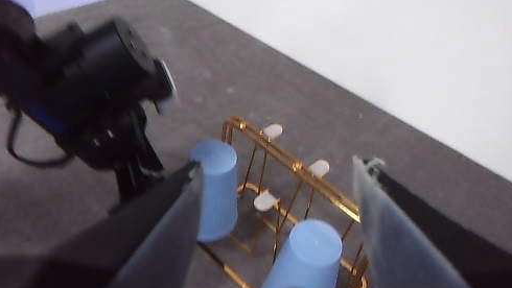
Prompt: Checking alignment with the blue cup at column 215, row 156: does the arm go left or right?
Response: left

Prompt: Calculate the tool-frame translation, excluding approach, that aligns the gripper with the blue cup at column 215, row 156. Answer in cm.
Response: 8.4 centimetres to the left, 21.1 centimetres down

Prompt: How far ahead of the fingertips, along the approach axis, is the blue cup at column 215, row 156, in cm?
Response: 36.9 centimetres

